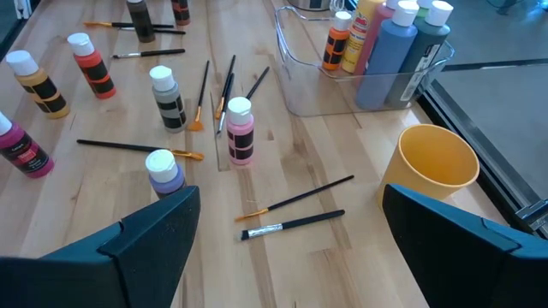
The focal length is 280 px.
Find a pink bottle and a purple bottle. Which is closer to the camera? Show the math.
Pink bottle: at (241, 124), depth ~ 32.8 cm
Purple bottle: at (166, 176), depth ~ 26.8 cm
Depths: 26.8 < 32.8
Answer: purple bottle
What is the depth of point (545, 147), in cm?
162.5
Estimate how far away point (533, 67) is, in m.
2.142
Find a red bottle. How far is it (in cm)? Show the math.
Pixel: (88, 58)
Opposite edges: (76, 33), (108, 97)
Span in the image = sqrt((108 - 76)**2 + (97 - 33)**2) = 72 px
Physical span ~ 10.1 cm
Distance from the camera = focal length * physical span / span in the image = 280 * 10.1 / 72 = 39.3 cm
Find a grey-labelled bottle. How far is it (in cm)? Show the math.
Pixel: (166, 92)
Opposite edges: (157, 102), (180, 95)
Span in the image = sqrt((180 - 157)**2 + (102 - 95)**2) = 24 px
Physical span ~ 3.1 cm
Distance from the camera = focal length * physical span / span in the image = 280 * 3.1 / 24 = 36.2 cm
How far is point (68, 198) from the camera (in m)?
0.342
